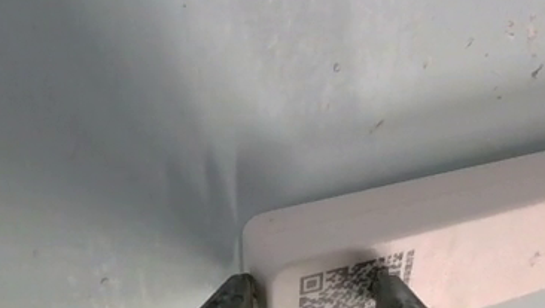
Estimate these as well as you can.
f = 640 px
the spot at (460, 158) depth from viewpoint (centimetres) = 16.3
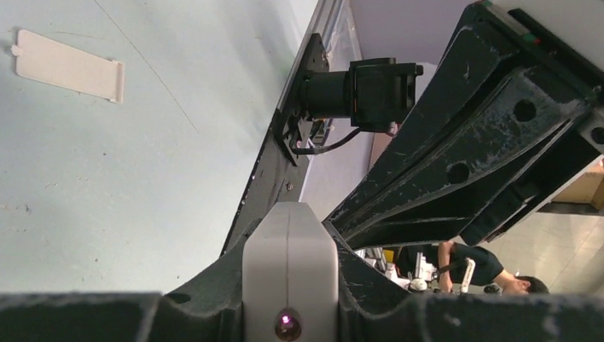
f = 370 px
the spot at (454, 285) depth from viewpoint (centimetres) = 222.1
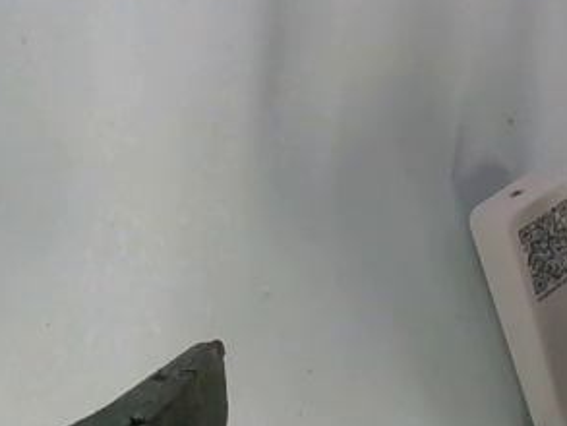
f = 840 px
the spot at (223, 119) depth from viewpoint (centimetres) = 25.2
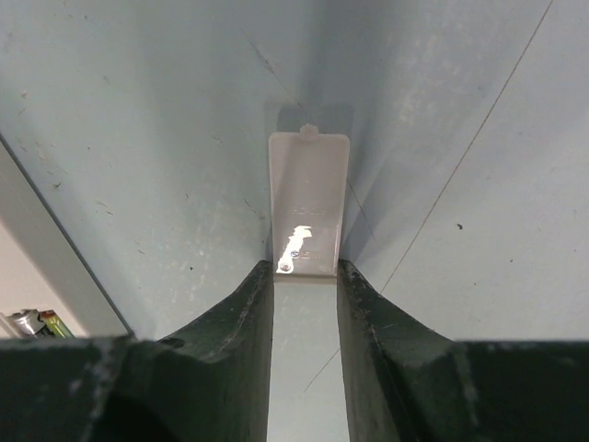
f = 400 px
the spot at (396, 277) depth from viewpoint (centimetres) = 15.2
